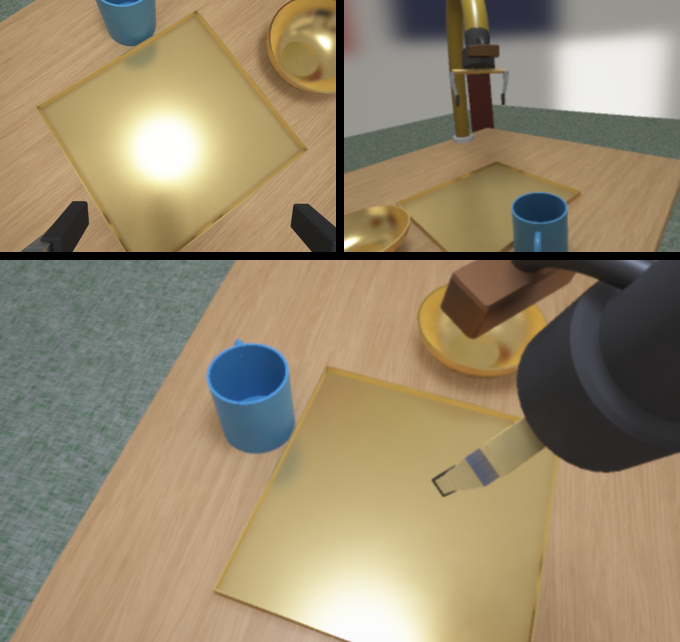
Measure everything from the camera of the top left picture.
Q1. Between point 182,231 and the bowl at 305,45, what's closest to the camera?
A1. The nearer one is point 182,231.

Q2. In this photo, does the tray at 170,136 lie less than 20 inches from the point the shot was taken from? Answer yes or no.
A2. Yes.

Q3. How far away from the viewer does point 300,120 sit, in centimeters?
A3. 33.7 centimeters.

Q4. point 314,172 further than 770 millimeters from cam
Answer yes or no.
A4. No.

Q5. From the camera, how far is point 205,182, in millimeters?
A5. I'd estimate 310 millimeters.

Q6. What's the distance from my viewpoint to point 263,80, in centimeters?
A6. Point 263,80 sits about 34.7 centimeters away.

